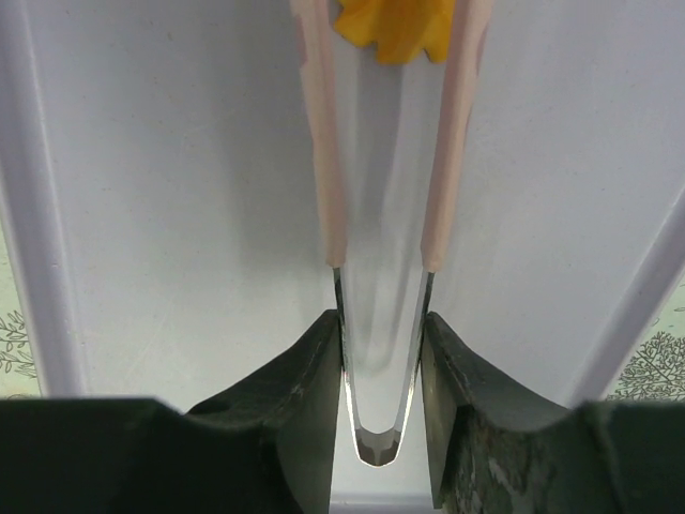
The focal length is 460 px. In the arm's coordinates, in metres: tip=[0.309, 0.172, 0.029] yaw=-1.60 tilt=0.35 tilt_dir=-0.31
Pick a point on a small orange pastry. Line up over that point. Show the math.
Small orange pastry: pixel (407, 26)
Going straight down, the gripper lands at: (376, 281)
Error right in the picture ≈ 0.009 m
Error up in the picture ≈ 0.083 m
Picture right, in the arm's axes = (cos(yaw), sin(yaw)) = (cos(-1.60), sin(-1.60)) = (-0.029, -1.000)
Picture up, in the arm's axes = (-sin(yaw), cos(yaw)) = (1.000, -0.029)
Move = error right × picture right + error up × picture up = 0.009 × (-0.029, -1.000) + 0.083 × (1.000, -0.029) = (0.083, -0.011) m
Target = tip + move = (0.309, 0.172) + (0.083, -0.011) = (0.392, 0.161) m
Distance to move = √(0.083² + (-0.011)²) = 0.084 m
Lined up to begin with (within 0.02 m)? 0.084 ≥ 0.02, so no
